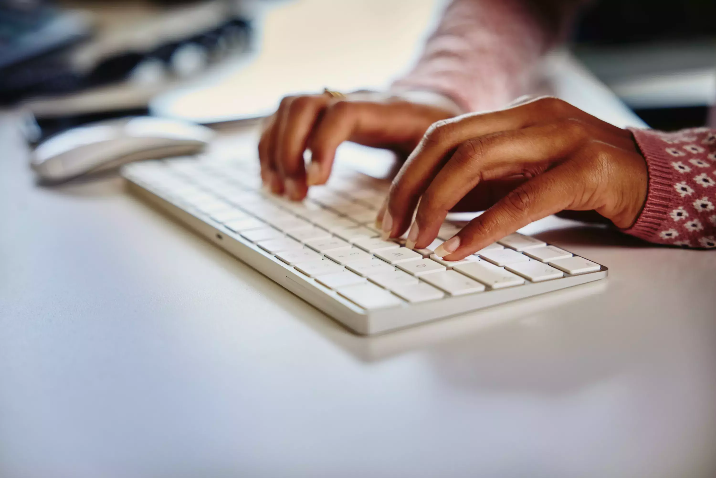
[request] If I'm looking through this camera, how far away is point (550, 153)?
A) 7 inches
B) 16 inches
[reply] B
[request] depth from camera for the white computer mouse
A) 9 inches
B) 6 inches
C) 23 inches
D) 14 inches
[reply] C
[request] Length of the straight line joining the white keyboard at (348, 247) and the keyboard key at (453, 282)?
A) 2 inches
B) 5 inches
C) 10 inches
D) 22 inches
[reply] A
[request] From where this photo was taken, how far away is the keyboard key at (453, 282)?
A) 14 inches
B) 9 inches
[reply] A
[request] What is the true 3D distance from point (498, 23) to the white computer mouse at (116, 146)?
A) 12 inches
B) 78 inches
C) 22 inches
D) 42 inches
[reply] A
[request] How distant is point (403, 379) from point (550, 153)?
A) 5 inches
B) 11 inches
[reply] A
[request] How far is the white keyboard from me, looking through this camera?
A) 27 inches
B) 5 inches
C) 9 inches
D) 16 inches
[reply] D
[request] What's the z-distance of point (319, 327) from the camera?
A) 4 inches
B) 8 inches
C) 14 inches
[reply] C
